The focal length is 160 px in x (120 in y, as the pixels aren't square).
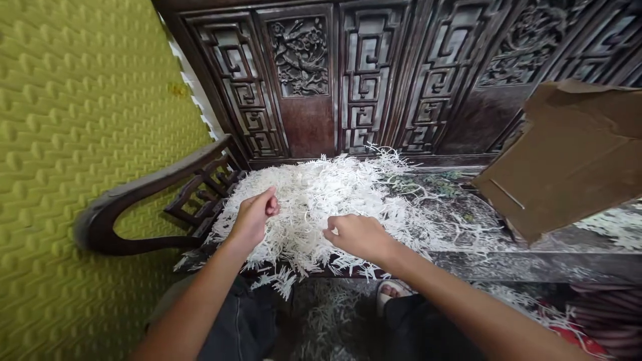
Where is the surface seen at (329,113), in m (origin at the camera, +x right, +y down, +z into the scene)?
(0.034, -0.301, 0.520)

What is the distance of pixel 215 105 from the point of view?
526 millimetres

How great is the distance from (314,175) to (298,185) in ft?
0.256

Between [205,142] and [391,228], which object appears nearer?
[391,228]

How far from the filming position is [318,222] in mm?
393

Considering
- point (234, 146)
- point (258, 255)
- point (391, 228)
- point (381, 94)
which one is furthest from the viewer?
point (234, 146)

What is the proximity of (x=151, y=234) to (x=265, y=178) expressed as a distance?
36.9 centimetres

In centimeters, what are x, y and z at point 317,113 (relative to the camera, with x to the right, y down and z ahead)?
(-0.7, -30.2, 51.8)

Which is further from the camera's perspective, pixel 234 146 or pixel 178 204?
pixel 234 146

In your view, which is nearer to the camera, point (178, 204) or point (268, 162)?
point (178, 204)

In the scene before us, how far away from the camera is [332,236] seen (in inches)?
10.74

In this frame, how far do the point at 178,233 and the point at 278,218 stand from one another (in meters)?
0.380

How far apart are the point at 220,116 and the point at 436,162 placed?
876 millimetres

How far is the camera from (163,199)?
0.452 m

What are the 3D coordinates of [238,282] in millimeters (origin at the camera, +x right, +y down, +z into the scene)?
(-155, 252, 299)

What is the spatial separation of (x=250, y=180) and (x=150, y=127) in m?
0.334

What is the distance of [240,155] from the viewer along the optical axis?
670 mm

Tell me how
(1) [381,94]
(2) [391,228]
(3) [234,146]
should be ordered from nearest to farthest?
(2) [391,228] < (1) [381,94] < (3) [234,146]

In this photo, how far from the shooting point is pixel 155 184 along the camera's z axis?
13.39 inches

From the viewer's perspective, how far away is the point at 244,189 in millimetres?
592

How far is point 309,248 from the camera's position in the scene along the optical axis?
35.4 cm

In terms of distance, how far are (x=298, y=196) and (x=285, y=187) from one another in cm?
8.8

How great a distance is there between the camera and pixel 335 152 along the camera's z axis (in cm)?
65.9
